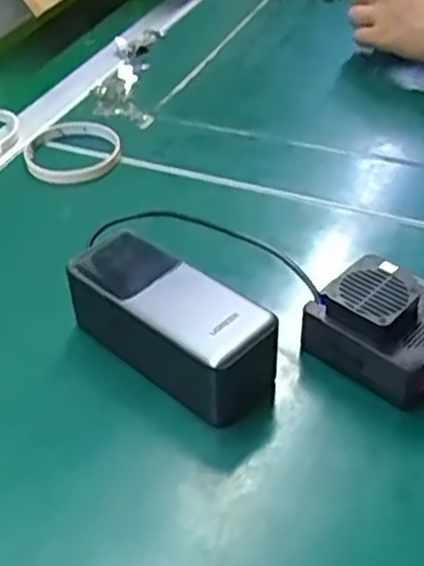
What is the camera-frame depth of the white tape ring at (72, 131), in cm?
62.5
